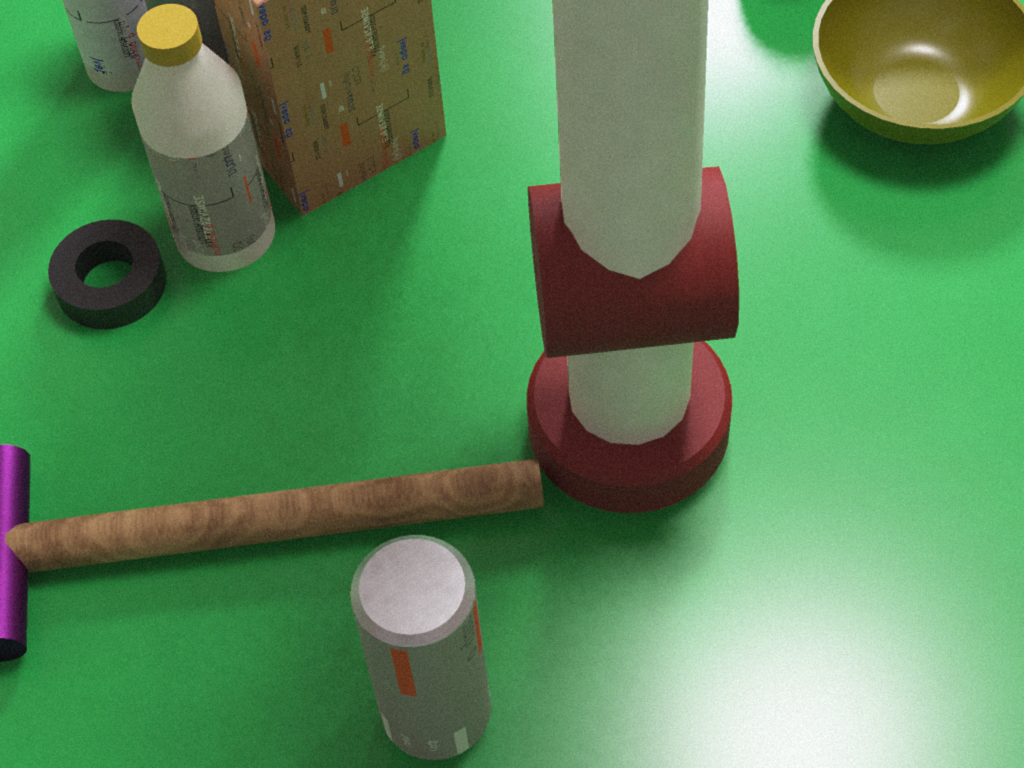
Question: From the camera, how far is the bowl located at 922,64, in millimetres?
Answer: 1119 millimetres

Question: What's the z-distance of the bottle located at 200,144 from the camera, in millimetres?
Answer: 973 millimetres

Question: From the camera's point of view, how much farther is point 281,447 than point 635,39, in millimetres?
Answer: 277 millimetres

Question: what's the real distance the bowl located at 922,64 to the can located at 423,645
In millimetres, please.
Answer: 521 millimetres

